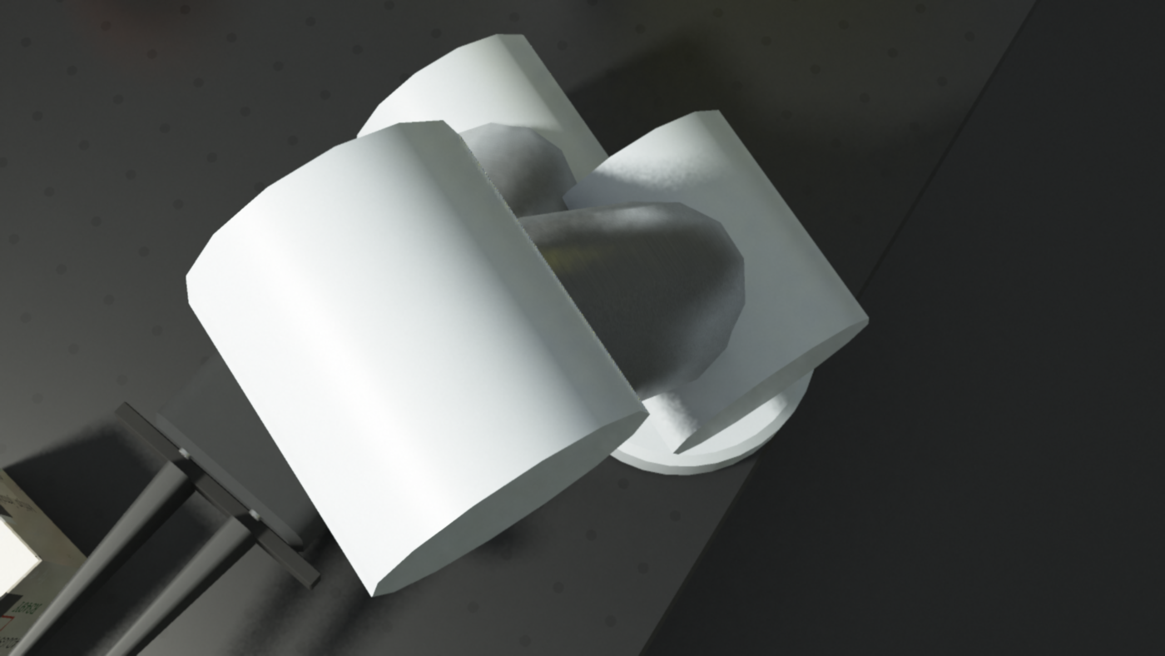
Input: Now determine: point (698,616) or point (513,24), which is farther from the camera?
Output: Point (698,616).
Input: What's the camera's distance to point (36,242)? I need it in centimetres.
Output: 67.1 cm.
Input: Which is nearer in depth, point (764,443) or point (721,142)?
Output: Point (721,142).
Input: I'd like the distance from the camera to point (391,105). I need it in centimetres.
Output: 58.2 cm.
